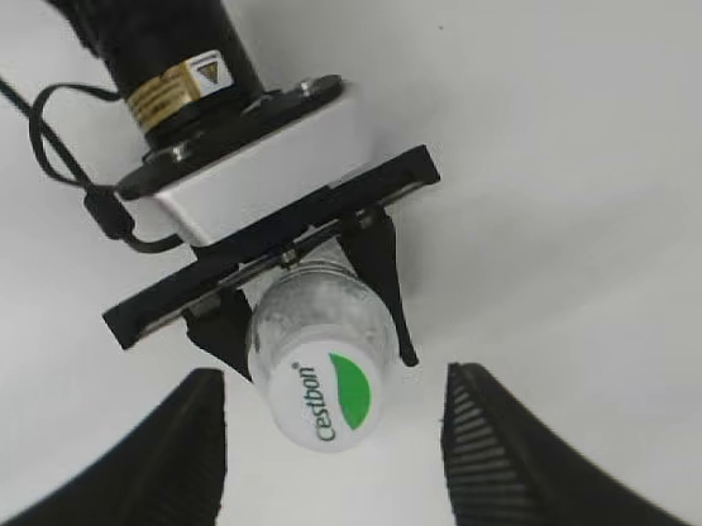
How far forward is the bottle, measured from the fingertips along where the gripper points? 4 cm.
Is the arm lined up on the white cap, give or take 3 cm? Yes.
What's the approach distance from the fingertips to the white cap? 3 cm.
